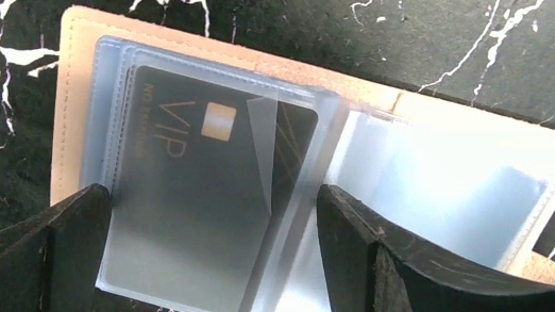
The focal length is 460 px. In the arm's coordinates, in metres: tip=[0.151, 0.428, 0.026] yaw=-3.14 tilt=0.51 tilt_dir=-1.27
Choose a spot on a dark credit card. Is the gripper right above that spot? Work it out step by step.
Dark credit card: pixel (216, 138)
Going straight down, the gripper lands at: (210, 194)
Gap right in the picture ≈ 0.002 m
Gap up in the picture ≈ 0.019 m
Picture right, in the arm's axes = (cos(yaw), sin(yaw)) = (cos(-3.14), sin(-3.14)) = (-1.000, -0.002)
Picture up, in the arm's axes = (-sin(yaw), cos(yaw)) = (0.002, -1.000)
Move = gap right × picture right + gap up × picture up = 0.002 × (-1.000, -0.002) + 0.019 × (0.002, -1.000) = (-0.002, -0.019) m
Target = tip + move = (0.151, 0.428) + (-0.002, -0.019) = (0.149, 0.409) m
Distance to move = √((-0.002)² + (-0.019)²) = 0.019 m
Lined up (within 0.02 m)? 0.019 < 0.02, so yes
